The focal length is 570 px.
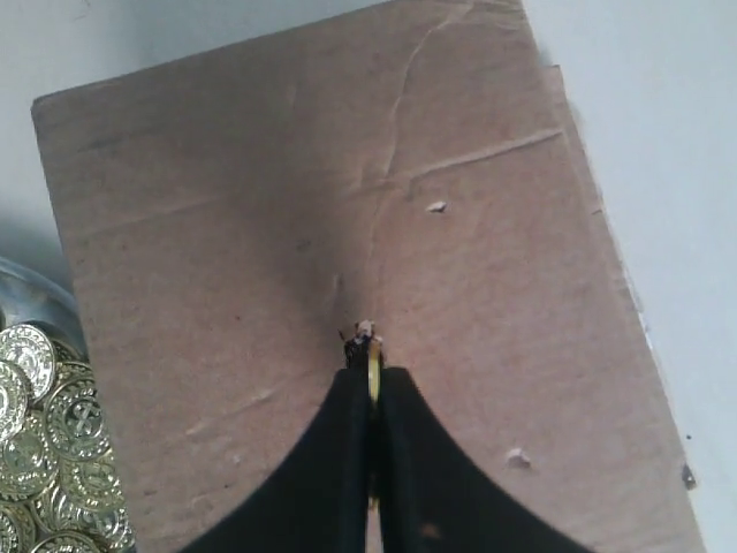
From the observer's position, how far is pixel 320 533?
0.06 metres

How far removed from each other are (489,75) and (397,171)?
1.53 inches

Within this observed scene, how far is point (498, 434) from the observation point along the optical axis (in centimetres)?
15.1

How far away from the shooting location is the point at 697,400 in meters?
0.26

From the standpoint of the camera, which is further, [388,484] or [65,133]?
[65,133]

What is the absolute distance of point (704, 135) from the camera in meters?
0.28

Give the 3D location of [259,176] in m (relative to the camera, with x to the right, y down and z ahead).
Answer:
(-0.030, -0.022, 0.158)

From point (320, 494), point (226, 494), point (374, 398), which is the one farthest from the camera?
point (226, 494)

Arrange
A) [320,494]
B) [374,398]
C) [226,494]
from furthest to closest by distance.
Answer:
[226,494], [374,398], [320,494]

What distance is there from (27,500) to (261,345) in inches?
6.59

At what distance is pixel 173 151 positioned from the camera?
0.16 meters

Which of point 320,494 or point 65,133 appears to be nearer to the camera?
point 320,494

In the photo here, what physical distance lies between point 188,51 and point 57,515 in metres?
0.22

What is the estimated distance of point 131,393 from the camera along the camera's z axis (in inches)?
5.93

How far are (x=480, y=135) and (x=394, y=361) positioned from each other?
0.07m

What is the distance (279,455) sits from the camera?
14.9 centimetres

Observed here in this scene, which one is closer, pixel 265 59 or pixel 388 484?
pixel 388 484

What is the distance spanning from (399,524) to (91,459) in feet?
0.71

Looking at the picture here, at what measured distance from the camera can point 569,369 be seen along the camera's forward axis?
0.505ft

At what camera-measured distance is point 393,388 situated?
0.10 metres

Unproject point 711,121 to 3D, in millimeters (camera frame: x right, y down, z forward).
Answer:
(168, -65, 280)

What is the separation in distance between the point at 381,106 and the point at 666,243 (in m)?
0.18

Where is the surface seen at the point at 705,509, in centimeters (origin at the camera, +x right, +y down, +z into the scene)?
(15.3, 11.5, 25.8)
